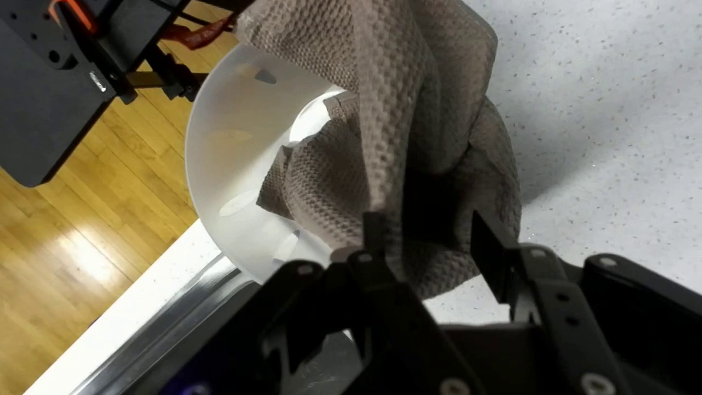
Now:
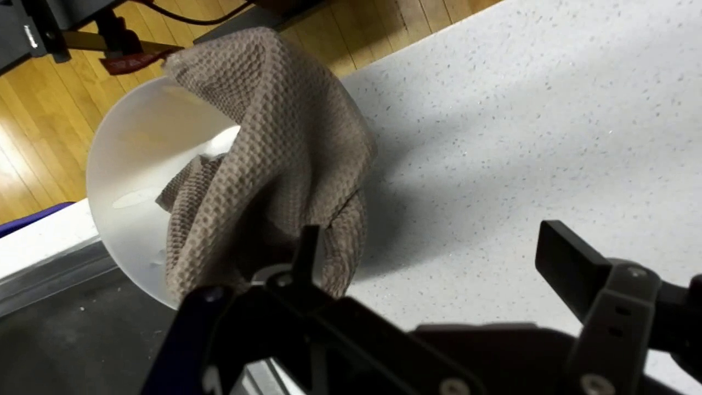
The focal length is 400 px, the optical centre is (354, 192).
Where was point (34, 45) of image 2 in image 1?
[103, 89]
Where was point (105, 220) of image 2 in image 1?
[218, 231]
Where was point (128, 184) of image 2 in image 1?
[228, 189]
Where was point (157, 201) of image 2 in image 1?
[258, 202]
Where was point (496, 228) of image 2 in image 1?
[642, 114]
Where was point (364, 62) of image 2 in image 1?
hidden
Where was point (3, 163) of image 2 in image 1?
[99, 258]
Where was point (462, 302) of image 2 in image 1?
[625, 216]
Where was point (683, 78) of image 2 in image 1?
out of view
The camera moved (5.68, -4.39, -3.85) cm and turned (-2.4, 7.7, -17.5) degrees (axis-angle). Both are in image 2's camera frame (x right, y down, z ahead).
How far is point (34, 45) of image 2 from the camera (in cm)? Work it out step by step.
In image 1: (103, 89)
Lens distortion: small
Without the rotation = (103, 89) rotated by (2.4, -7.7, 17.5) degrees = (69, -28)
Shift in y = -28 - 45 = -73 px
Pixels from centre = -28 - 192 = -220 px
Depth = (focal length * move down - pixels from centre * move ahead) / shift = (400 * (-4.39) - (-220) * (-3.85)) / (-73) = (-1756 - 847) / (-73) = -2603 / (-73) = 35.7 cm
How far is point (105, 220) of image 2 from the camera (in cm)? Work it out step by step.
In image 1: (218, 231)
Lens distortion: small
Without the rotation = (218, 231) rotated by (2.4, -7.7, 17.5) degrees = (152, 163)
Shift in y = 163 - 220 = -57 px
Pixels from centre = 163 - 192 = -29 px
Depth = (focal length * move down - pixels from centre * move ahead) / shift = (400 * (-4.39) - (-29) * (-3.85)) / (-57) = (-1756 - 111.65) / (-57) = -1867.65 / (-57) = 32.8 cm
